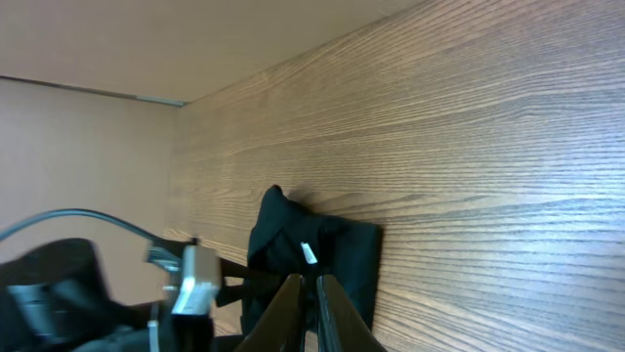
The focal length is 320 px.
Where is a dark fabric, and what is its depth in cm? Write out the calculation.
Location: (344, 240)
Opposite edges: (250, 240), (375, 290)
Apparent span = sqrt((375 - 250)**2 + (290 - 240)**2) = 135 px
Real span ~ 19.1 cm
Distance from the camera = focal length * real span / apparent span = 320 * 19.1 / 135 = 45.3 cm
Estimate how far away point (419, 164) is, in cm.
39.6
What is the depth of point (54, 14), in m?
0.449
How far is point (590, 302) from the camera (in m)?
0.269
